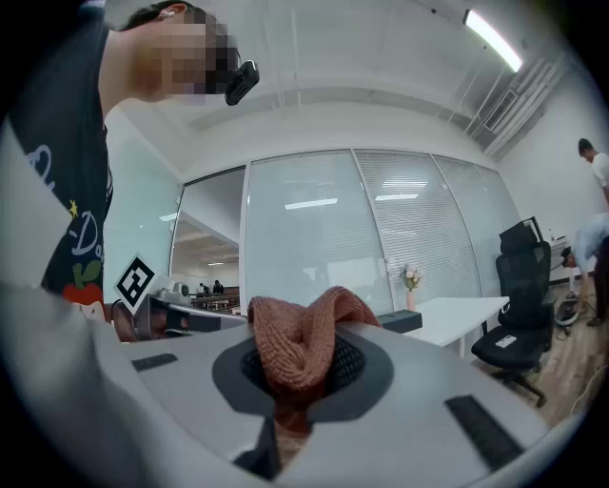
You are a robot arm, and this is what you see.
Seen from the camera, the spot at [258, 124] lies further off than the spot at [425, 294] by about 0.78 m.
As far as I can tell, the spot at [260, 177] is 1.39 m from the camera.
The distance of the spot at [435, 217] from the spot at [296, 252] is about 1.43 m.
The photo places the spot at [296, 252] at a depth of 1.13 m.
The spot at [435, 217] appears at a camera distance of 1.16 m.
